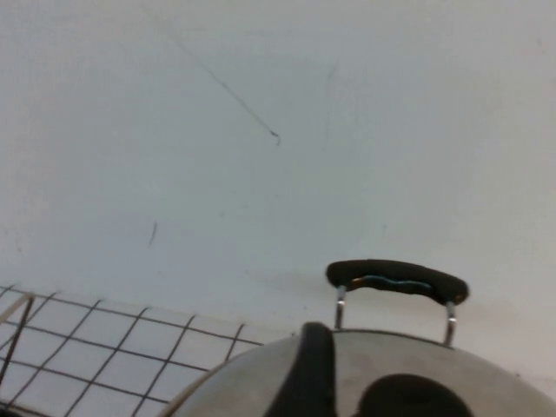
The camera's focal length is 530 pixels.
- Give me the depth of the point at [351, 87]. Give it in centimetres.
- Close to 36.6 cm.
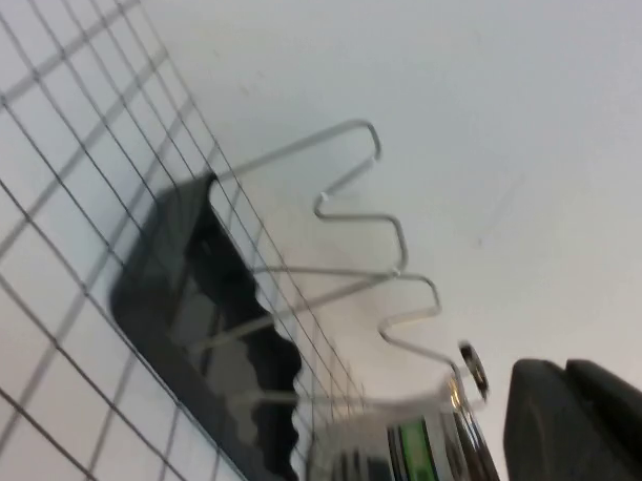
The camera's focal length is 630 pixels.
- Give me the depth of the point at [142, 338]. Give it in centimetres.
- Close to 34.1 cm.
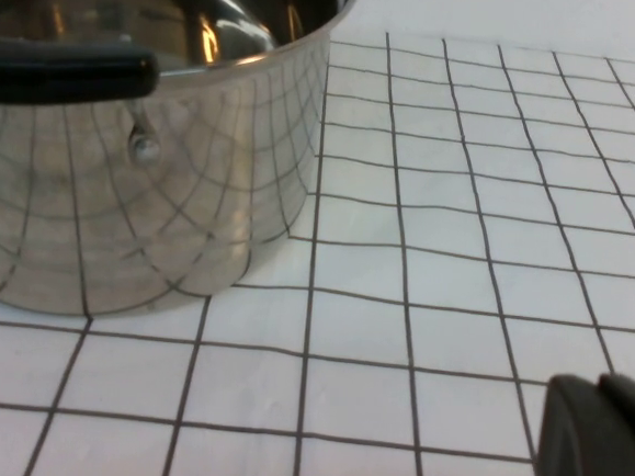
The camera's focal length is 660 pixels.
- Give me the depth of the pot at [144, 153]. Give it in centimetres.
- Close to 23.7 cm.
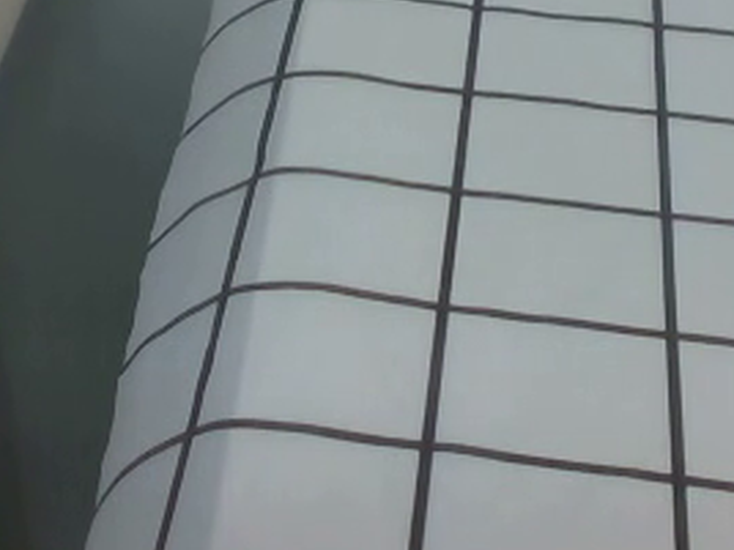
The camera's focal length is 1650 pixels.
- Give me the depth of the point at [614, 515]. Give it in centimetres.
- Close to 31.0 cm.
